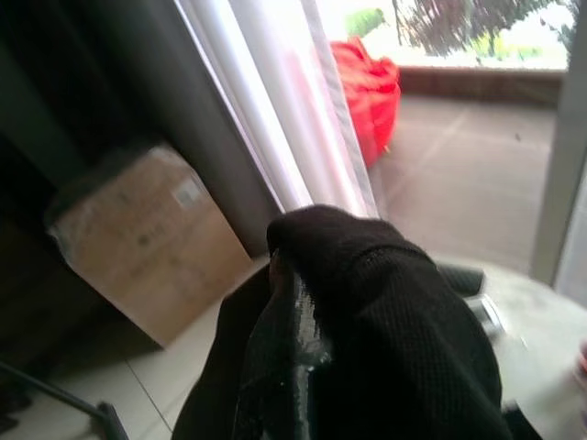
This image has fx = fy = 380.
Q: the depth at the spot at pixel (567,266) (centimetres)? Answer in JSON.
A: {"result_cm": 64.1}
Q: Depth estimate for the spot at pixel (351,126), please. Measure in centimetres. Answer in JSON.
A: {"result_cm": 84.1}
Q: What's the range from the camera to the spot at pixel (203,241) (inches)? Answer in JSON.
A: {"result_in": 42.4}
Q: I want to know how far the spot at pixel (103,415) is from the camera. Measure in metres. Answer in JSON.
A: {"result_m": 0.989}
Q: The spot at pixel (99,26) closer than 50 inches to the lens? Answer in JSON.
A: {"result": true}
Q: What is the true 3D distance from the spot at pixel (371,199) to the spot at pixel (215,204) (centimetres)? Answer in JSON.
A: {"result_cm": 43.2}
